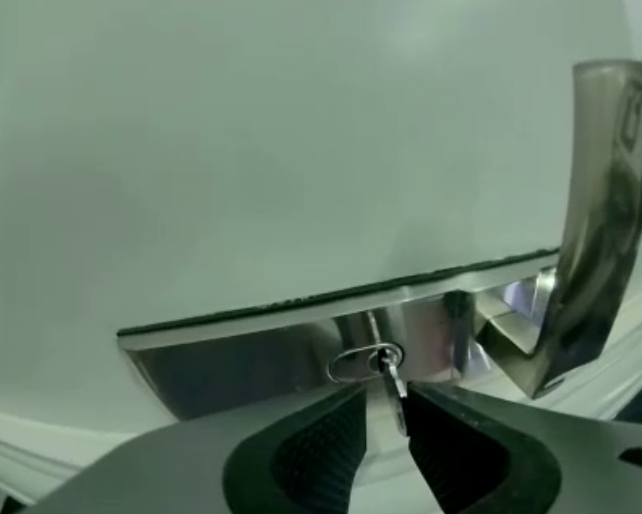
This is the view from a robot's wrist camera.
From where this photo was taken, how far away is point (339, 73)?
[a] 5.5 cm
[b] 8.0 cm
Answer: b
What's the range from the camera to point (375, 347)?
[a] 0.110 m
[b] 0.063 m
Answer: a
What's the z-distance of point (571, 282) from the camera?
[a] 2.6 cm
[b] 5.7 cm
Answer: b
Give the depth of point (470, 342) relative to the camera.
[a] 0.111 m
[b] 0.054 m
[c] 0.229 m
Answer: a
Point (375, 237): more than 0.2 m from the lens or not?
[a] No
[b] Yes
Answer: a
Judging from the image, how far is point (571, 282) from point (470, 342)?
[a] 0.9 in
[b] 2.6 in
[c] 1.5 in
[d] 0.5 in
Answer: b
